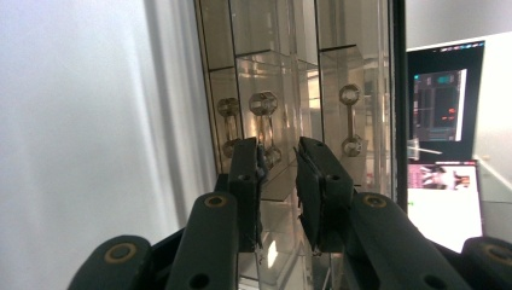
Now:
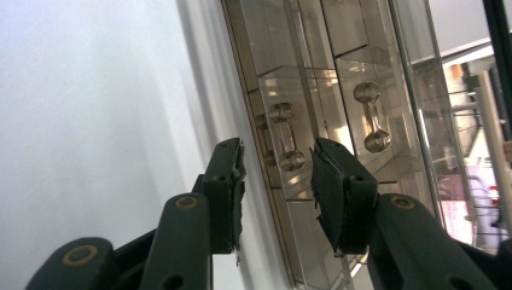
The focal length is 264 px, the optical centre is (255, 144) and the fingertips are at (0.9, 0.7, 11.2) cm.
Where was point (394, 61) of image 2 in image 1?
[380, 66]
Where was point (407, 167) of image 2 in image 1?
[376, 173]
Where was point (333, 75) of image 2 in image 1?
[313, 69]
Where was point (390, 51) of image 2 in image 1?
[379, 55]
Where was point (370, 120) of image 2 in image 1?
[350, 124]
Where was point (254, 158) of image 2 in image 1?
[208, 146]
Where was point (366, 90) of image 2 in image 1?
[350, 92]
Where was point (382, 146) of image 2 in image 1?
[356, 151]
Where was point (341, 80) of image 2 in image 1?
[322, 76]
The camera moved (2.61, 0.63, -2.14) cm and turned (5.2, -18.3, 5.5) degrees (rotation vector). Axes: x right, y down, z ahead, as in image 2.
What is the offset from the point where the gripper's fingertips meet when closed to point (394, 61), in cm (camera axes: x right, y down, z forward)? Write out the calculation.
Match in image 1: (380, 66)
Lens distortion: small
Without the rotation = (380, 66) rotated by (-5.2, 18.3, -5.5) degrees = (491, 58)
Shift in x = 491 - 394 = 97 px
Pixels from centre = 491 - 255 = 236 px
Depth = (focal length × move right - pixels from centre × move ahead) / shift = (264 × 2.61 - 236 × (-2.14)) / 97 = (689.04 - (-505.04)) / 97 = 1194.08 / 97 = 12.3 cm
Right of the camera = (x - centre x) × depth / focal length = (394 - 255) × 12.3 / 264 = 6.5 cm
Down from the camera = (y - centre y) × depth / focal length = (61 - 144) × 12.3 / 264 = -3.9 cm
From the fingertips = (right, down, depth) - fingertips = (6.5, -3.9, 12.3) - (0.9, 0.7, 11.2) = (5.6, -4.6, 1.1) cm
Between the fingers? no
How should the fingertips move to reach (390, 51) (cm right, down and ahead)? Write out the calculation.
Match in image 1: (379, 55)
Lens distortion: small
Without the rotation = (379, 55) rotated by (-5.2, 18.3, -5.5) degrees = (487, 46)
Shift in x = 487 - 390 = 97 px
Pixels from centre = 487 - 255 = 232 px
Depth = (focal length × move right - pixels from centre × move ahead) / shift = (264 × 2.61 - 232 × (-2.14)) / 97 = (689.04 - (-496.48)) / 97 = 1185.52 / 97 = 12.2 cm
Right of the camera = (x - centre x) × depth / focal length = (390 - 255) × 12.2 / 264 = 6.2 cm
Down from the camera = (y - centre y) × depth / focal length = (51 - 144) × 12.2 / 264 = -4.3 cm
From the fingertips = (right, down, depth) - fingertips = (6.2, -4.3, 12.2) - (0.9, 0.7, 11.2) = (5.3, -5.0, 1.0) cm
Between the fingers? no
